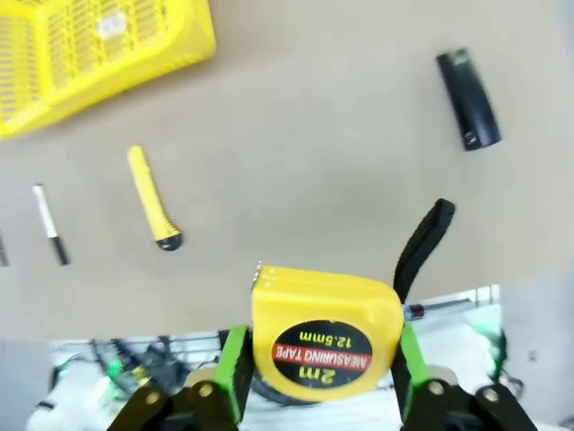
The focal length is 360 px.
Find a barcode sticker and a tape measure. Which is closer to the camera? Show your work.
Barcode sticker: at (113, 25), depth: about 37.8 cm
Tape measure: at (327, 329), depth: about 11.5 cm
Comparison: 11.5 < 37.8
Answer: tape measure
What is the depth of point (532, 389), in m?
1.226
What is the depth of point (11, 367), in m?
1.589
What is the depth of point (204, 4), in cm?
35.1
